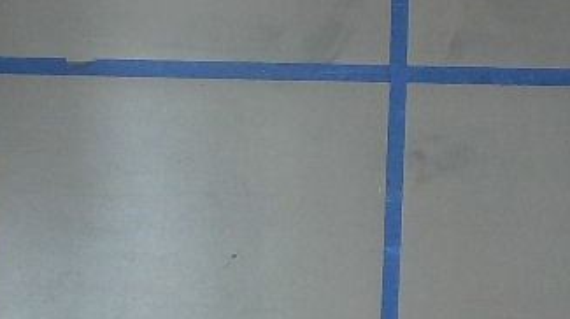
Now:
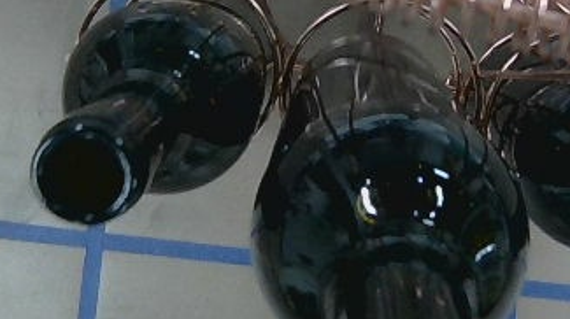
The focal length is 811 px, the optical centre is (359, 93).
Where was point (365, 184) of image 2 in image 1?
moved
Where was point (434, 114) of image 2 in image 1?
moved
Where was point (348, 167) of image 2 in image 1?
moved
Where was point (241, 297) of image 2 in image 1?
[545, 117]
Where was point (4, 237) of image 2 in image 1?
[310, 79]
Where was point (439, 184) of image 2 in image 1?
moved
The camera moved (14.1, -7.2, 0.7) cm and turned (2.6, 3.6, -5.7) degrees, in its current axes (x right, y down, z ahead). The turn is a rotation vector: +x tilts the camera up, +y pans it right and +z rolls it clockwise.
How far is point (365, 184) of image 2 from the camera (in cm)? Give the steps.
Match in image 1: it moved, so can't triangulate
Depth ≈ 18.3 cm
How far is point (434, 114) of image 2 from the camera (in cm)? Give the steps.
Match in image 1: it moved, so can't triangulate
Depth ≈ 20.1 cm
